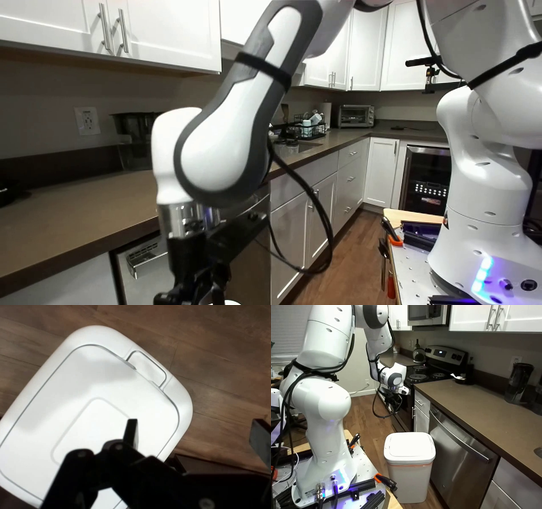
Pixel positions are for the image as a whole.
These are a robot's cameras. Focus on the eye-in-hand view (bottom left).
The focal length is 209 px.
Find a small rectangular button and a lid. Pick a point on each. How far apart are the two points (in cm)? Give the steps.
Small rectangular button: pixel (147, 369), depth ≈ 42.7 cm
Lid: pixel (109, 383), depth ≈ 41.1 cm
Offset across the image ≈ 8.1 cm
Depth offset = 42.7 - 41.1 = 1.6 cm
Straight-line distance = √(offset across the image² + depth offset²) = √(8.1² + 1.6²) = 8.3 cm
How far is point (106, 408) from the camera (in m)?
0.418
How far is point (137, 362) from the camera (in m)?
0.420
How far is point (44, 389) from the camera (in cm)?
39.2
